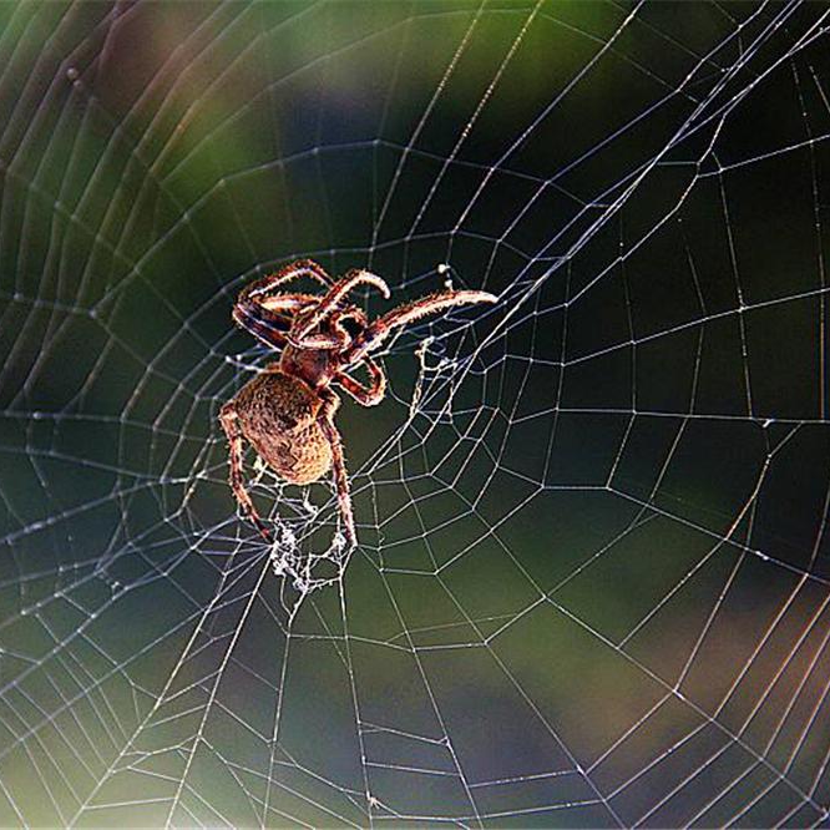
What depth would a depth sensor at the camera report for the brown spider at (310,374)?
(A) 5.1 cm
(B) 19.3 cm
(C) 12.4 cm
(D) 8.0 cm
(B)
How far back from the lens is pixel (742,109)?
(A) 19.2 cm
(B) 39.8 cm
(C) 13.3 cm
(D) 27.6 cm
(A)
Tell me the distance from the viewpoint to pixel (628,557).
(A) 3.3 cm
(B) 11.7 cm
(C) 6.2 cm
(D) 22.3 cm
(D)
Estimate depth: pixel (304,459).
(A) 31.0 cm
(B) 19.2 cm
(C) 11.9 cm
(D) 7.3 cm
(B)
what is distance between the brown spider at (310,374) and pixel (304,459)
1.2 cm
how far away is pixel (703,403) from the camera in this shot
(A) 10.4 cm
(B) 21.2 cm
(B)
